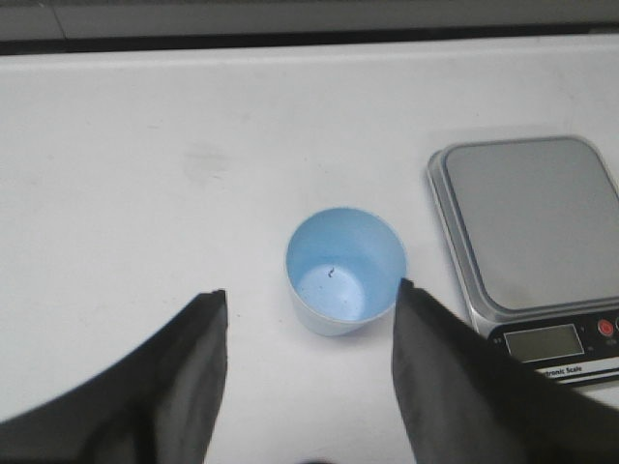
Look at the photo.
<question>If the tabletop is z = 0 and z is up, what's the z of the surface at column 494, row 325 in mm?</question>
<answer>22 mm</answer>
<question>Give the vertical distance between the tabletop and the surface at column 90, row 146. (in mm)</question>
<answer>0 mm</answer>
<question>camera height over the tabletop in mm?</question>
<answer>349 mm</answer>
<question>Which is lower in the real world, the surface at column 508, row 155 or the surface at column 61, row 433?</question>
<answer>the surface at column 508, row 155</answer>
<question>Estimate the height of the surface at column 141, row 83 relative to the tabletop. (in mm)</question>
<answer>0 mm</answer>
